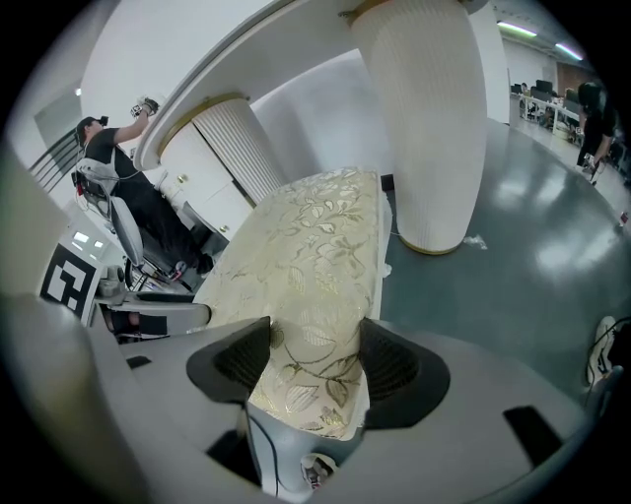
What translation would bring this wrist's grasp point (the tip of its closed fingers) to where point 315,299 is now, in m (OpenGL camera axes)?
(0.006, 0.014, -0.003)

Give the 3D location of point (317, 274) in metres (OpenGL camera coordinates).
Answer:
(0.001, -0.020, -0.118)

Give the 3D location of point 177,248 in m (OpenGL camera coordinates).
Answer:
(-1.010, 0.003, -0.851)

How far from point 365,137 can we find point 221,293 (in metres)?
0.794

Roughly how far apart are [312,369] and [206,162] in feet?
1.773

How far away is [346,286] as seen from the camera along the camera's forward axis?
0.107m

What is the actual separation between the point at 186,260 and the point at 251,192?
3.133 feet

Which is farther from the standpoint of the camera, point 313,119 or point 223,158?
point 313,119

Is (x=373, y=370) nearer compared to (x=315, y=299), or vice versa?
(x=373, y=370)

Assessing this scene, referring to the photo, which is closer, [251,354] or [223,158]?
[251,354]

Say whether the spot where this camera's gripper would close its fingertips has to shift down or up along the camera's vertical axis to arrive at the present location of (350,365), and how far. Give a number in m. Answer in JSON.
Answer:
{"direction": "down", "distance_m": 0.023}

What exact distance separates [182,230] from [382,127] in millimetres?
1411

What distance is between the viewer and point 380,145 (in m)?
0.588

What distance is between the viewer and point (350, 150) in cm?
65.4

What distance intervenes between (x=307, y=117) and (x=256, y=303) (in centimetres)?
80.7

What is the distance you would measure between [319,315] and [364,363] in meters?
0.045

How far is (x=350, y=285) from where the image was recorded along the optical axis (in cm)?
10.6

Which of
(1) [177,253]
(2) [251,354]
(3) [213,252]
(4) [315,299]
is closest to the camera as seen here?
(2) [251,354]

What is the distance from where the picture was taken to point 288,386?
0.078 meters

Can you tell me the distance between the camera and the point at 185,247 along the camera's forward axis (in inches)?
35.31

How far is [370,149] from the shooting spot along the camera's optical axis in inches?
24.37

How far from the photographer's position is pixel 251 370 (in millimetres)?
67

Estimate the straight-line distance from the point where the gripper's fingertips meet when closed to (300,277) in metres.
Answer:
0.034

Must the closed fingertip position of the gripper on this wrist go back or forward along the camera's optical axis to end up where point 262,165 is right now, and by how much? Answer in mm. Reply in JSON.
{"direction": "forward", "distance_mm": 335}

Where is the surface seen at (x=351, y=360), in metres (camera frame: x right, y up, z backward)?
(0.023, -0.073, -0.083)

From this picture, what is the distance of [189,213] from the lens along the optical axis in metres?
1.439

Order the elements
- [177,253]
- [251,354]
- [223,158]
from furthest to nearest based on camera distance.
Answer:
[177,253] > [223,158] > [251,354]
